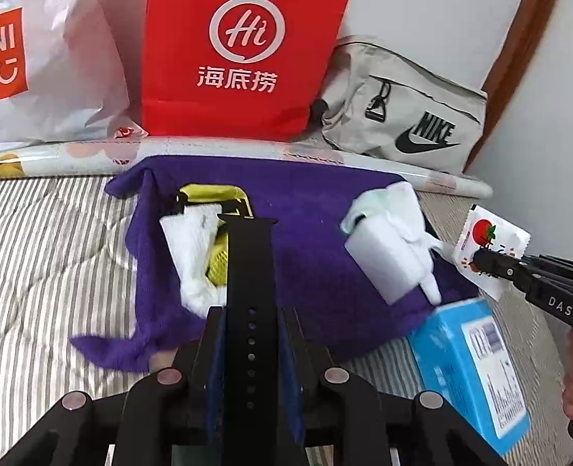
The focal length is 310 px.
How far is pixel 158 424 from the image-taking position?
5.7 centimetres

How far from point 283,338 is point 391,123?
15.93 inches

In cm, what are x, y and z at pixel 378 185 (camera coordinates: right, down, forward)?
(12.3, -6.3, 40.0)

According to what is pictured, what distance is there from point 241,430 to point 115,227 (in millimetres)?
242

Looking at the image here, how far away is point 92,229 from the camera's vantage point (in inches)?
10.19

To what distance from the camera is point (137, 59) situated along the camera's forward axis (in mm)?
315

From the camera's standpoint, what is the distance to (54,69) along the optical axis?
203 mm

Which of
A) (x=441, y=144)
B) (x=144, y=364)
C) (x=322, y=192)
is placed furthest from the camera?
(x=441, y=144)

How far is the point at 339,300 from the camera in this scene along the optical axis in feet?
0.946

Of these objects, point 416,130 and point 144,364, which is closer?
point 144,364

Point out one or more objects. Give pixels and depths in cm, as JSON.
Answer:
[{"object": "black strap", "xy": [248, 332], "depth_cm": 11.4}, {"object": "bed", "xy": [1, 291], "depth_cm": 18.5}, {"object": "purple towel", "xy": [307, 240], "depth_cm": 32.7}, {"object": "blue box", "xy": [475, 372], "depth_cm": 21.6}]

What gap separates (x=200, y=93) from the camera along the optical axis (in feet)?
1.123

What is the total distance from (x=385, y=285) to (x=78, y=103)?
1.204 feet

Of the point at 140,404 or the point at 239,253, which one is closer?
the point at 140,404

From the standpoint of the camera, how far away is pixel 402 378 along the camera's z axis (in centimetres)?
26.1

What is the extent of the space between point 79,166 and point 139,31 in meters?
0.179

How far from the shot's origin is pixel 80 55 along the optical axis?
0.717ft

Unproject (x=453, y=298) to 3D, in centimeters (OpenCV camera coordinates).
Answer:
(19.2, 7.3, 31.6)
